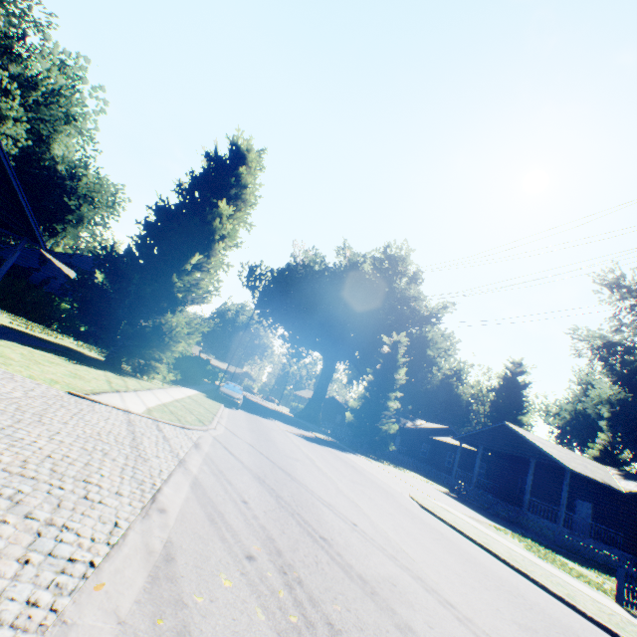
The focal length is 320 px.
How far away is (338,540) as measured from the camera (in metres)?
5.38

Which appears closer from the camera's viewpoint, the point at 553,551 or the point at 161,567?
the point at 161,567

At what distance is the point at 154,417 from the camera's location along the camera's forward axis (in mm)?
8766

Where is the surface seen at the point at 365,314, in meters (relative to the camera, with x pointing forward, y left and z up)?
(52.28, -7.76, 0.74)

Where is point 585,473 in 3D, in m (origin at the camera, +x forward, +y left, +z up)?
(19.98, -16.77, -9.71)

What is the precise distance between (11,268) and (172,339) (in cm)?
2723

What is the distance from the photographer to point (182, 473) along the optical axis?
18.2 feet

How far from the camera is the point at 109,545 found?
114 inches

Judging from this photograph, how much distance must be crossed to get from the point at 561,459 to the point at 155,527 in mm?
25734

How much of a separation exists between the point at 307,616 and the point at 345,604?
2.34 feet

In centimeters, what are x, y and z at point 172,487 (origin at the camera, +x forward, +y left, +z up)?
(479, 219, -253)

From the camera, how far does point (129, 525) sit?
10.9 feet

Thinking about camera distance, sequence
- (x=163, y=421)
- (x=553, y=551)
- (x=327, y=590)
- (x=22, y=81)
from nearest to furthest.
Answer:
1. (x=327, y=590)
2. (x=163, y=421)
3. (x=553, y=551)
4. (x=22, y=81)

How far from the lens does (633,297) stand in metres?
31.2

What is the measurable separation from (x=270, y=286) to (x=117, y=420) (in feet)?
165

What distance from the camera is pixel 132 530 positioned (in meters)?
3.26

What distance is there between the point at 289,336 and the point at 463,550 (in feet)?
172

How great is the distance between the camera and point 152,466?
527 centimetres

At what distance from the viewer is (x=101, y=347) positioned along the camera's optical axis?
102ft

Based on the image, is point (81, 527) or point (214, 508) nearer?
point (81, 527)

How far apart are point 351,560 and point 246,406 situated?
28174 millimetres

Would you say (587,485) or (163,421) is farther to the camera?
(587,485)

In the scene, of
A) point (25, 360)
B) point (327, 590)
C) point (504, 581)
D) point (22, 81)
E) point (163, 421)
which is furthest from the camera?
point (22, 81)
